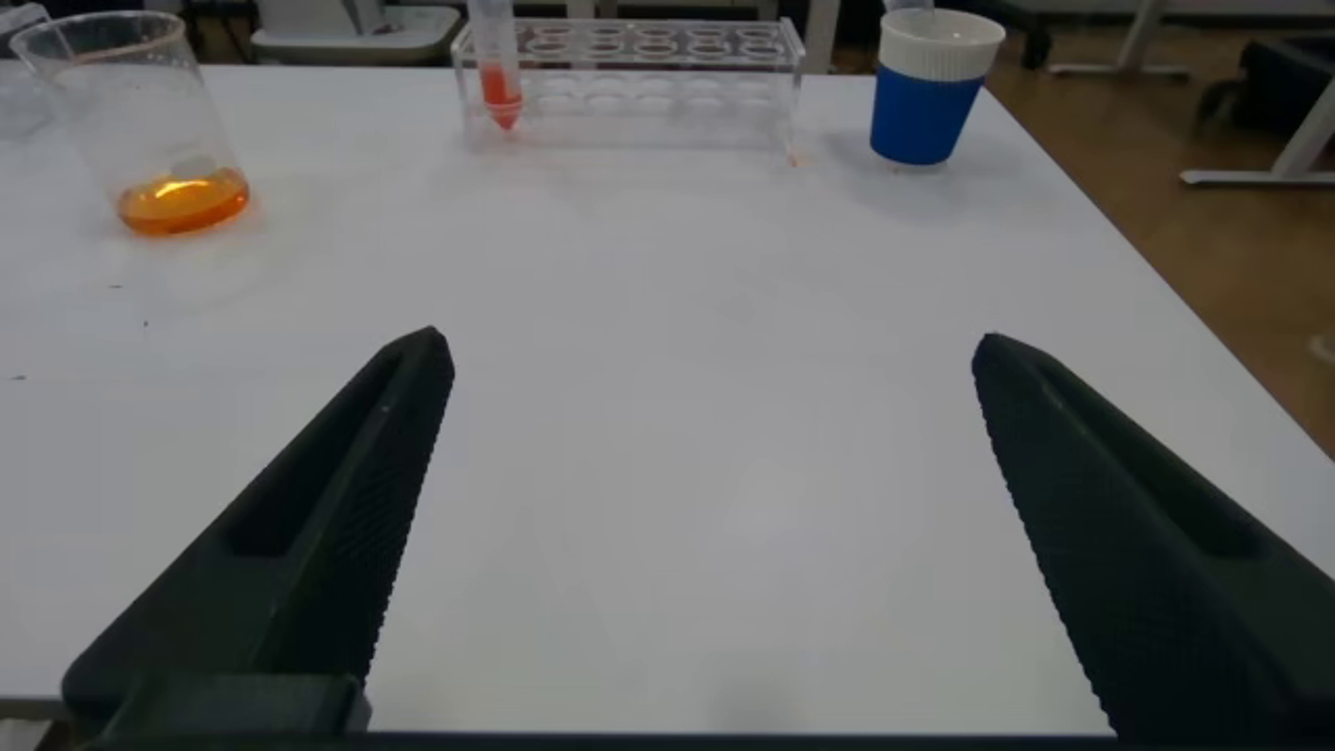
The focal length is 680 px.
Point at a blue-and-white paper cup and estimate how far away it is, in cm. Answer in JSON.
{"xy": [939, 51], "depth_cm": 41.6}
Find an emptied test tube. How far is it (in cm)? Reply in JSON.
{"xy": [503, 55], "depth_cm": 45.8}
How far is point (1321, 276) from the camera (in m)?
1.68
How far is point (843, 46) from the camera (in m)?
2.91
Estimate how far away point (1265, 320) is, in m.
1.55
